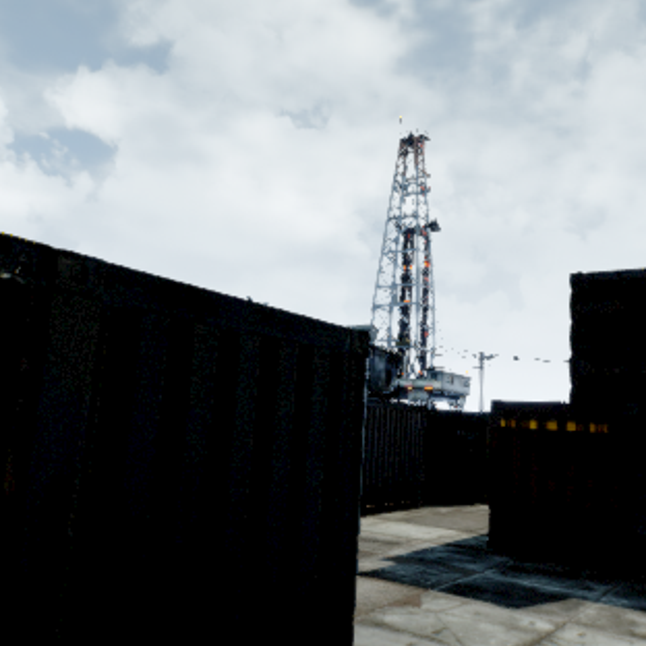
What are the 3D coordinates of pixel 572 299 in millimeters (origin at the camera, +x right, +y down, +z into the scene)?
(5682, -531, 14841)

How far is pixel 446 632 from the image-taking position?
306 inches

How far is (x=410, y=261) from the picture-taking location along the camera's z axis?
2921 inches

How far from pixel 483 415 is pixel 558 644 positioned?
15.0 meters

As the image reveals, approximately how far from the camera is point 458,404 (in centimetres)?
7212

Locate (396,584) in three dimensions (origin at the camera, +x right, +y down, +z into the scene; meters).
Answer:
(1.13, 3.93, 9.98)

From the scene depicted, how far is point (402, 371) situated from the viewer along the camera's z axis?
237 ft

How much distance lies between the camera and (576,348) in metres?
14.7

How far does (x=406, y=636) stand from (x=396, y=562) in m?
4.18

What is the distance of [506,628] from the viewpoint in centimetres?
808

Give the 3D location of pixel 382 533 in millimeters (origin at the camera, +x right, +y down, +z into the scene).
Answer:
(1352, 4656, 14726)

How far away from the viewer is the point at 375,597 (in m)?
9.19

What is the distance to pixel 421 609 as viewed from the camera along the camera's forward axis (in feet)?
28.5

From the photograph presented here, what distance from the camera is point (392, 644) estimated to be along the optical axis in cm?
723
